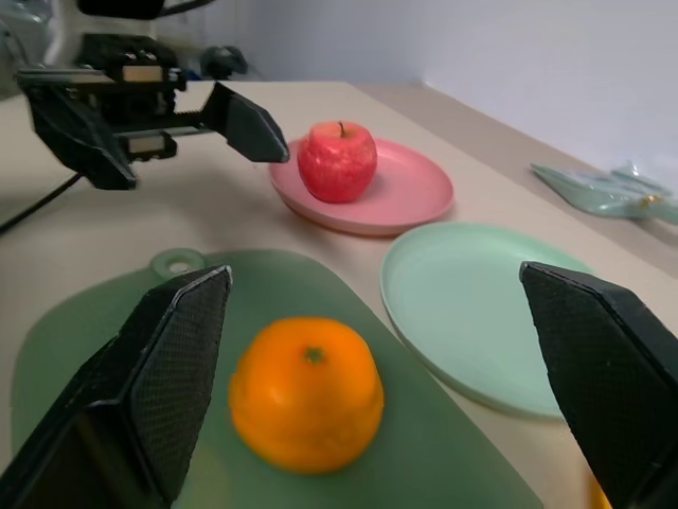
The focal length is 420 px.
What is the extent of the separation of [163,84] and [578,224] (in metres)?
0.446

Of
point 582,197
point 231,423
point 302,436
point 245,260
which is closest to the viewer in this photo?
point 302,436

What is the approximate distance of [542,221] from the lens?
18.30 inches

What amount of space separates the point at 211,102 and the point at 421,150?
0.395 meters

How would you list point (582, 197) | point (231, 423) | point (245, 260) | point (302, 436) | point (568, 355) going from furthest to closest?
1. point (582, 197)
2. point (245, 260)
3. point (231, 423)
4. point (302, 436)
5. point (568, 355)

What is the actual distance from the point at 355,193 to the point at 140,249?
20.1 cm

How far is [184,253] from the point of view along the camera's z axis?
0.322 meters

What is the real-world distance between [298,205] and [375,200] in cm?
9.1

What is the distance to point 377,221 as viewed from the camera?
1.315 feet

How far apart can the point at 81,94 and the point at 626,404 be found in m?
0.245

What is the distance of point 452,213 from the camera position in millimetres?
447

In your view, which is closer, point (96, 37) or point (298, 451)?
point (298, 451)

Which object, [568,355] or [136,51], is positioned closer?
[568,355]

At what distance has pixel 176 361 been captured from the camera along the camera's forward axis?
2.77 inches

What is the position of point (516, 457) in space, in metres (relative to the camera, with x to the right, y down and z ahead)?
(0.099, 0.111, 0.226)

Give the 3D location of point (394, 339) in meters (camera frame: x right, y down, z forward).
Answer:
(0.041, 0.058, 0.282)

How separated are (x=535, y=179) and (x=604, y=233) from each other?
0.423ft

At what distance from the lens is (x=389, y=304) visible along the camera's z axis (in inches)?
11.81

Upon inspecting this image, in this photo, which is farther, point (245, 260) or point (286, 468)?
point (245, 260)

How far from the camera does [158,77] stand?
0.229m

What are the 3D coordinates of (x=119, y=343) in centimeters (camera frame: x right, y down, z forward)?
(-3.3, 1.4, 6.4)

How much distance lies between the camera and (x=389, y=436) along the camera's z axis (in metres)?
0.225

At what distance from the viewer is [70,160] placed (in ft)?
0.627
